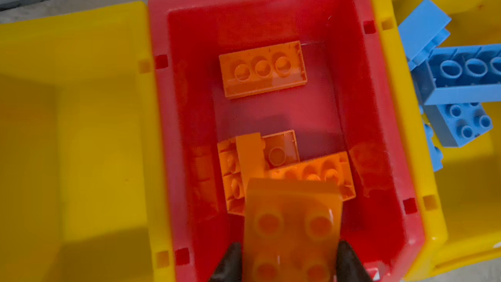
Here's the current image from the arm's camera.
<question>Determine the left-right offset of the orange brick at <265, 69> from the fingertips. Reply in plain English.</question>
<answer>The arm's lateral step to align the jaws with the orange brick at <265, 69> is 1.5 centimeters to the left.</answer>
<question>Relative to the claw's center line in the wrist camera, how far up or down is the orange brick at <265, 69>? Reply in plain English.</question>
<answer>Aligning the fingers with the orange brick at <265, 69>, as seen in the wrist camera, takes a vertical move of 2.0 centimeters up.</answer>
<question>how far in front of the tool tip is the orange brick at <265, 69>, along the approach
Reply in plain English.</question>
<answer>The approach depth from the fingertips to the orange brick at <265, 69> is about 12.9 centimeters.</answer>
